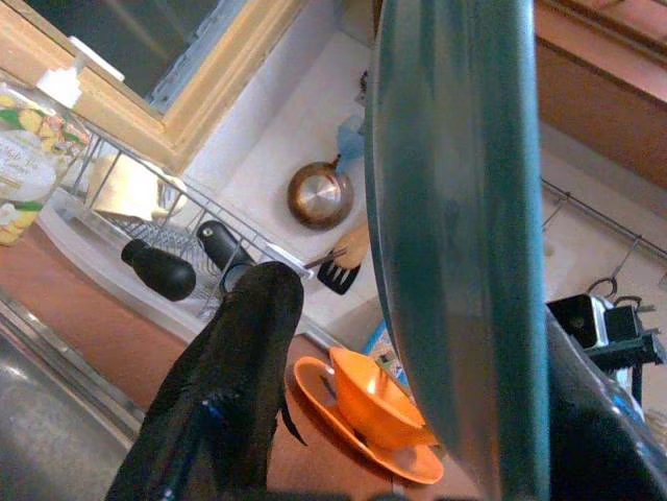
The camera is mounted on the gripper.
camera-to-point at (634, 329) distance = 252 mm
farther from viewpoint the point at (348, 231) vs the point at (211, 264) = the point at (348, 231)
line length the point at (634, 329) to the point at (6, 262) = 457 mm
the point at (365, 416) compared to the point at (6, 262), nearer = the point at (6, 262)
lens-to-point at (245, 118) distance = 831 mm
true distance the point at (245, 118) to the point at (248, 259) = 322 mm
the point at (248, 259) distance from lens = 671 mm
